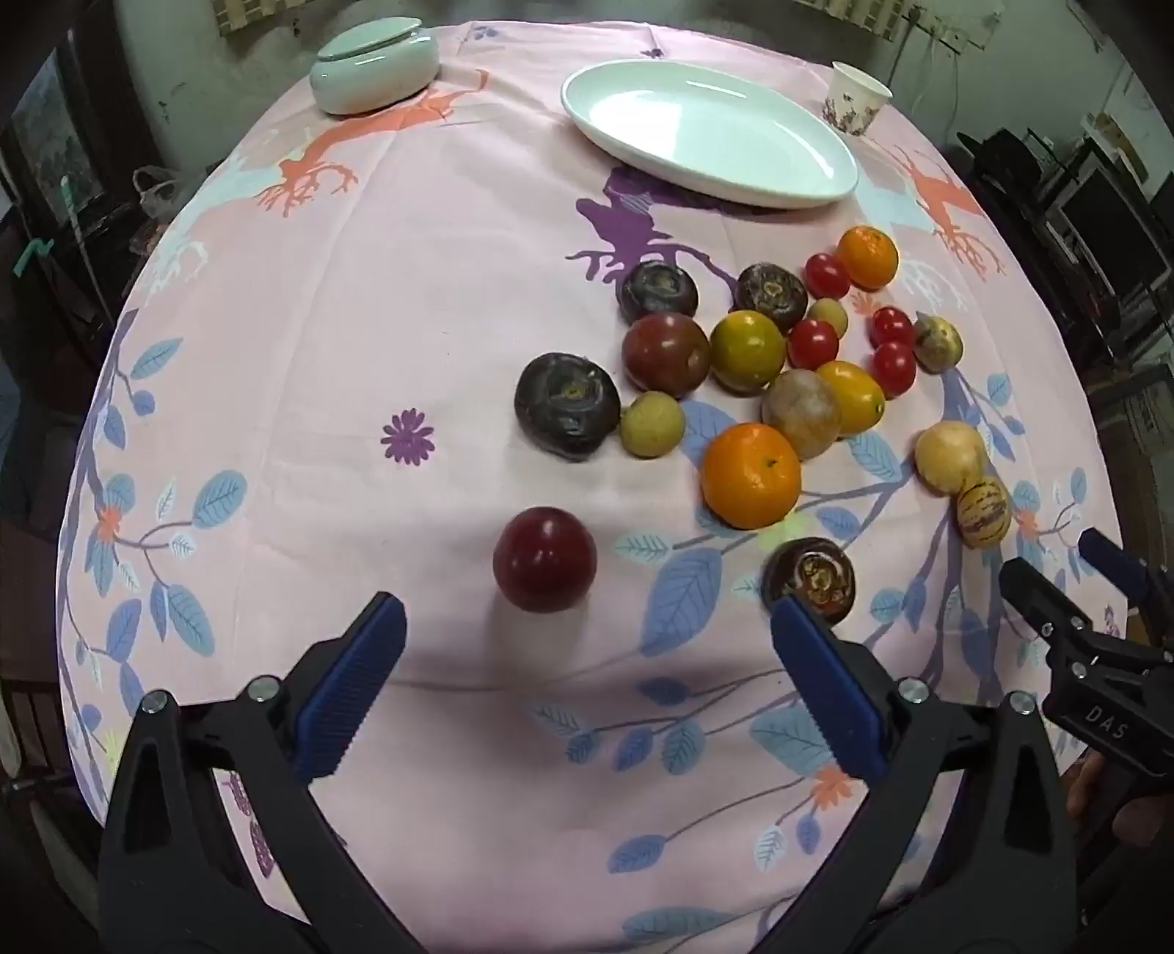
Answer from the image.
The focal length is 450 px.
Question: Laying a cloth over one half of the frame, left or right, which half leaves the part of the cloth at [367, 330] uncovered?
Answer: right

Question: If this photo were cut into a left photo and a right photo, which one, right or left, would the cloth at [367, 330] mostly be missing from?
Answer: right

